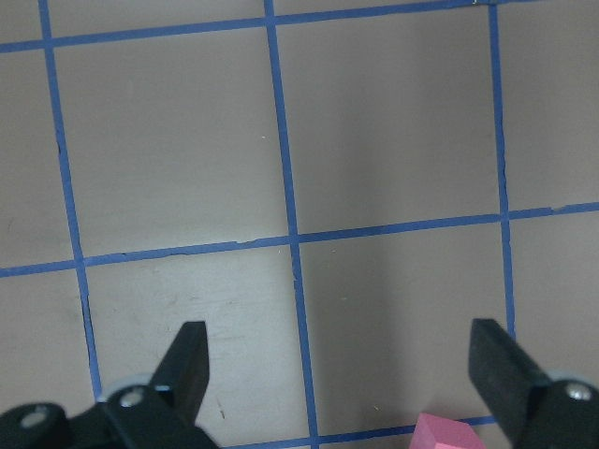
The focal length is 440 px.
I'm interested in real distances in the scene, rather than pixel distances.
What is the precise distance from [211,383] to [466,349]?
296 mm

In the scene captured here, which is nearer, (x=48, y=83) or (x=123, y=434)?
(x=123, y=434)

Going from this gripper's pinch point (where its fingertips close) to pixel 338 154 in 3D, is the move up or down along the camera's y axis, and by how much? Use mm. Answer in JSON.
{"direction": "up", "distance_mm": 114}

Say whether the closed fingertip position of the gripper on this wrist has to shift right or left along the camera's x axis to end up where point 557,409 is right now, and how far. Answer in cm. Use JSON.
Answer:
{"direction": "right", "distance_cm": 4.2}

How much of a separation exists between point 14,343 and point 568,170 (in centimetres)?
65.2

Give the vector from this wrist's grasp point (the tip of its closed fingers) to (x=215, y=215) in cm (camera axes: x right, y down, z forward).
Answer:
(-11.2, -4.7, 32.5)

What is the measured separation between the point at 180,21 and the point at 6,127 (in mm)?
220

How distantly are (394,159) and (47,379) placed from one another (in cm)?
46.2

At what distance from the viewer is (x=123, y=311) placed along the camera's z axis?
1.606 feet

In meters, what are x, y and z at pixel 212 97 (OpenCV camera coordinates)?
(-0.102, -0.136, 0.474)

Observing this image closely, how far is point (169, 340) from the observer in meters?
0.494

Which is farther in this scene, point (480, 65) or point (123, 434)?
point (480, 65)

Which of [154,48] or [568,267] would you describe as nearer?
[154,48]

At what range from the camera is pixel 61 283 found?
48.5 cm

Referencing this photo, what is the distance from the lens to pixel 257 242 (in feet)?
1.601

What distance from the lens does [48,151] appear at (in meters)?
0.473

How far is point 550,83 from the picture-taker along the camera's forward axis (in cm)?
48.3

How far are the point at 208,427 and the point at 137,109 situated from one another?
0.366 m

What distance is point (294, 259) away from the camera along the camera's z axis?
49.1 cm

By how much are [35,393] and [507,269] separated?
55.5 cm

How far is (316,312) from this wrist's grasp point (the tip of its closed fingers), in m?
0.343

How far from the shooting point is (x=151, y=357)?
1.623 feet

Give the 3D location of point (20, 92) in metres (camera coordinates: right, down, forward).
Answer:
(-0.307, -0.141, 0.467)

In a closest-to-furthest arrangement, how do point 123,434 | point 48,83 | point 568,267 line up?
1. point 123,434
2. point 48,83
3. point 568,267

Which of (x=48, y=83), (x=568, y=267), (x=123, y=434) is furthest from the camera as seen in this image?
(x=568, y=267)

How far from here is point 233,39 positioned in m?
0.469

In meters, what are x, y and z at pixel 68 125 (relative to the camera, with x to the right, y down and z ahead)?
(-0.257, -0.105, 0.471)
